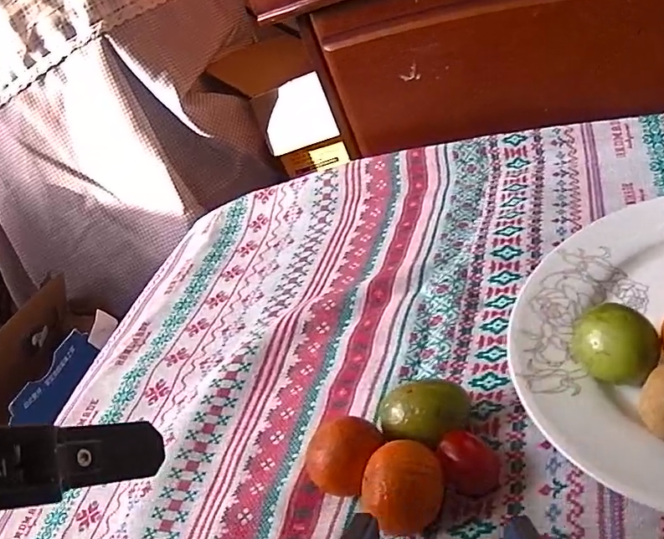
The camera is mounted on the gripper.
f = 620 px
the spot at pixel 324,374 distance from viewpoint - 11.8 in
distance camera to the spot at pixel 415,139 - 18.2 in
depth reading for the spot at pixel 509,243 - 12.6 in
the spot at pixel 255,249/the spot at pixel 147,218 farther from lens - The spot at pixel 147,218
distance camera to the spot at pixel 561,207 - 13.2 in
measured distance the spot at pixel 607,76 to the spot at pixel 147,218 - 18.5 in
